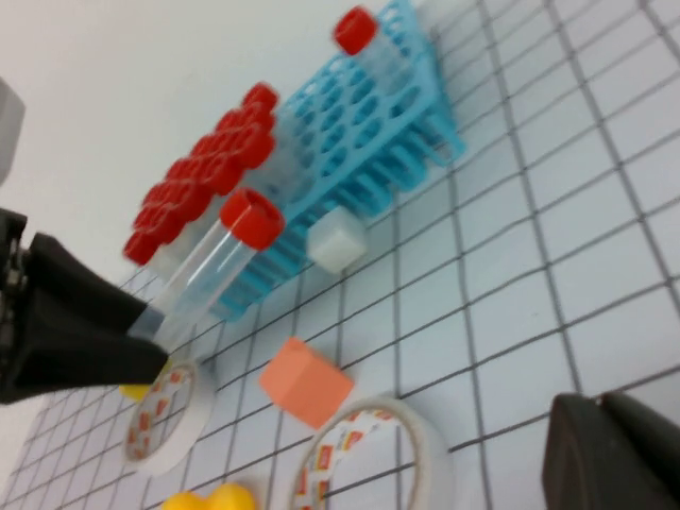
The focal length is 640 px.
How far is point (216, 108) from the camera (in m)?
0.689
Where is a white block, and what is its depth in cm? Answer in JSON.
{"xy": [338, 239], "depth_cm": 42.9}
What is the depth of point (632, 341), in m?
0.266
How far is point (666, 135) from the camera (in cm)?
31.4
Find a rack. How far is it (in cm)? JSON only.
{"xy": [361, 139], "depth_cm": 43.9}
